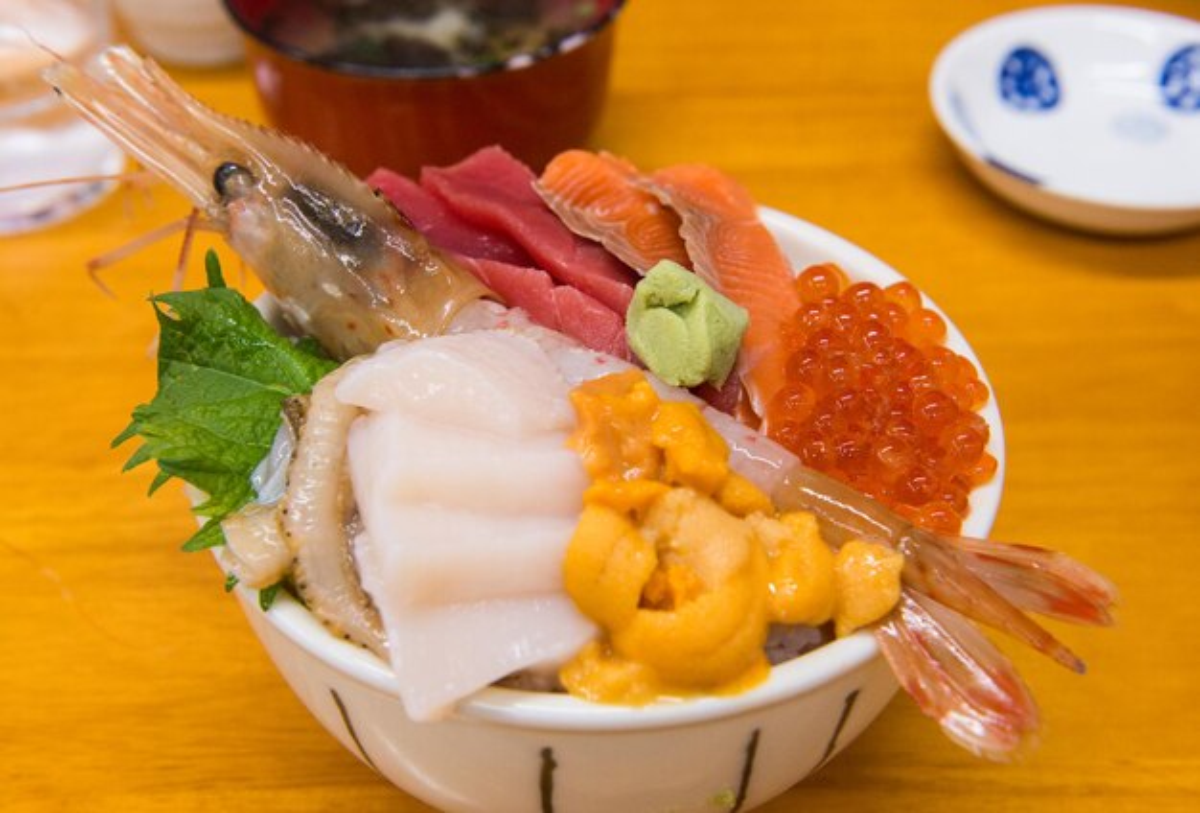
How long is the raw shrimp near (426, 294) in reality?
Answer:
19.8 centimetres
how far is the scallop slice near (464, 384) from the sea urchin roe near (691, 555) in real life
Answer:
4.2 centimetres
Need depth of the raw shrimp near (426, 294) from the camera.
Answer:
30.8 centimetres
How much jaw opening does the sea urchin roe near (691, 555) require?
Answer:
4.6 centimetres
